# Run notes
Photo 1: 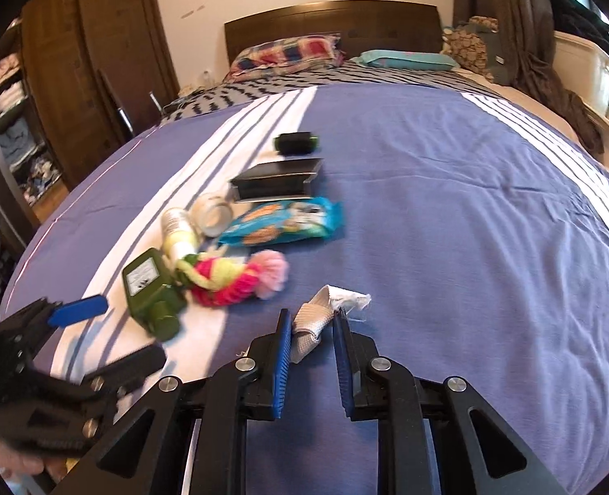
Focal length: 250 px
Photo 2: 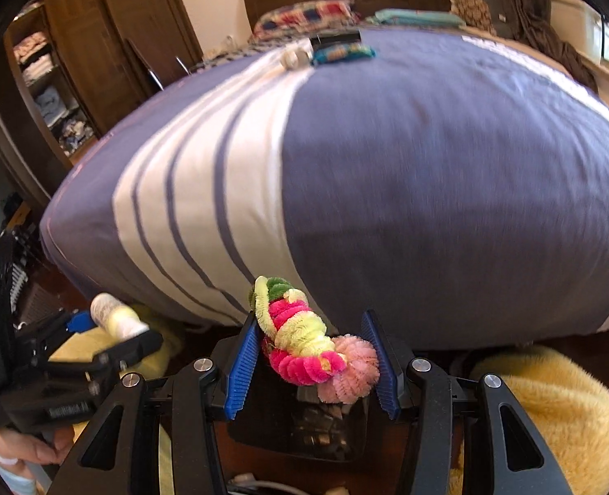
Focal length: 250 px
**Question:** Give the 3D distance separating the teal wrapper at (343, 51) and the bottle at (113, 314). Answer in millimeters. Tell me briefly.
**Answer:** Around 367 mm, point to point.

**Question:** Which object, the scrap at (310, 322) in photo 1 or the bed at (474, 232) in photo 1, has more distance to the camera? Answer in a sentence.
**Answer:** The bed is more distant.

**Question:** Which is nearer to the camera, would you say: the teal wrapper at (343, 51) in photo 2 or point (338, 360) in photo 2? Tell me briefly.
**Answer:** Closer: point (338, 360) in photo 2

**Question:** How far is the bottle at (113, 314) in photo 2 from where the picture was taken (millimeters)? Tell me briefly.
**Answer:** Estimated at 141 mm.

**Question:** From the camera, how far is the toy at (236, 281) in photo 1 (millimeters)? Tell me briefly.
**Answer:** Maybe 144 mm.

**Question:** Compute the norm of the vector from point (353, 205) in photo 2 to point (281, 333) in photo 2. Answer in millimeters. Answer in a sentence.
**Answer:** The distance is about 84 mm.

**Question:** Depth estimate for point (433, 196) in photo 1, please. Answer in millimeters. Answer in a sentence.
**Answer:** I'd say 201 mm.

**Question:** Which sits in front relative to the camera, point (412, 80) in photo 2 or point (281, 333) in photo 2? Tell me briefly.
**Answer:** Point (281, 333) in photo 2, by the look of it.

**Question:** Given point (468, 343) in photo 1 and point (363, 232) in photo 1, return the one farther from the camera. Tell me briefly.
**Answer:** point (363, 232) in photo 1

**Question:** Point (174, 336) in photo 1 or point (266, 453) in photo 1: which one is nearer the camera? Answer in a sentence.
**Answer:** Point (266, 453) in photo 1 is closer to the camera.

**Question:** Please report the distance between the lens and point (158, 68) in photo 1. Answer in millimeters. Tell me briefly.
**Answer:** 1374 mm.

